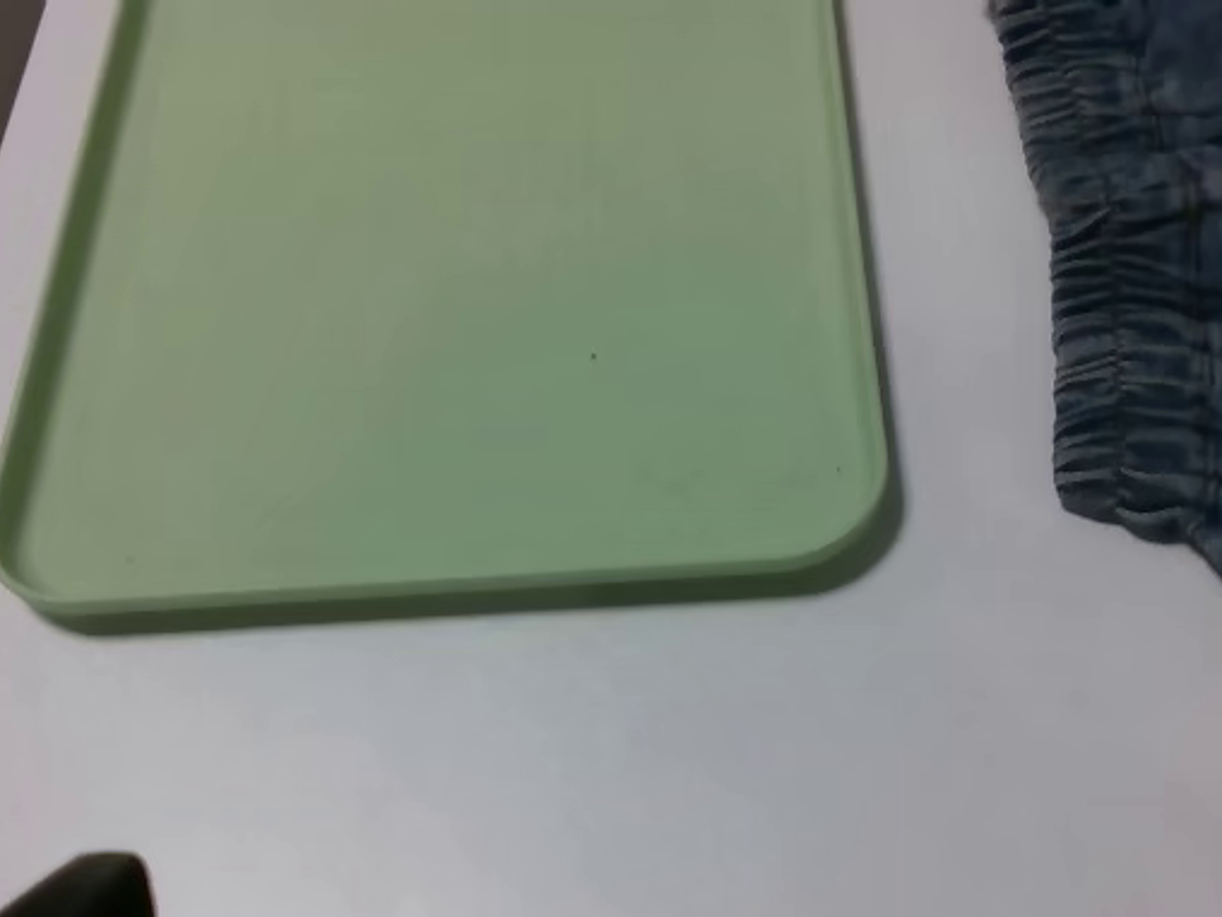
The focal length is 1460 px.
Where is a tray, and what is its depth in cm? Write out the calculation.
Pixel: (458, 311)
Edges: (42, 316), (874, 316)
Apparent size = 874 - 42 = 832 px
True size ≈ 25.4 cm
Depth = focal length · true size / apparent size = 1460 · 25.4 / 832 = 44.6 cm
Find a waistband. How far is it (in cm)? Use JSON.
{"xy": [1126, 309], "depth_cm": 41.3}
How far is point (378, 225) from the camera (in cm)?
46.3
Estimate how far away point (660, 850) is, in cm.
35.0
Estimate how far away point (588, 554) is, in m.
0.393
